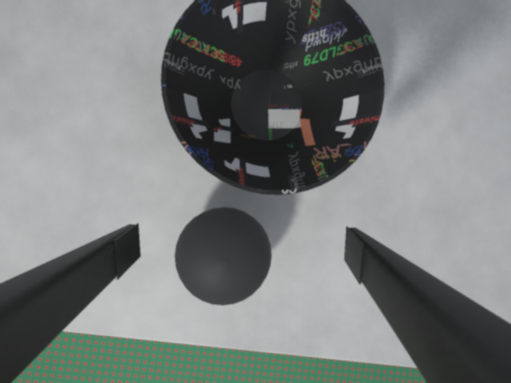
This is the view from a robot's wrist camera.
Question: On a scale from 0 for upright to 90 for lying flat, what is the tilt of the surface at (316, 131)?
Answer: 42°

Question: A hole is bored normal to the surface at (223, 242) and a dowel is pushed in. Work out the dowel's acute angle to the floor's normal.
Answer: 23°

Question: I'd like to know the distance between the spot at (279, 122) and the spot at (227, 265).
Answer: 12.8 cm

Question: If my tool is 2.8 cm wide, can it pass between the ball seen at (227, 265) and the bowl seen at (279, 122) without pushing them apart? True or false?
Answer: False

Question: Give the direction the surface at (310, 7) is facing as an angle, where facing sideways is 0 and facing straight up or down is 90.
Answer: 39°

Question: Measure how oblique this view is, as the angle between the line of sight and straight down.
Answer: 5°

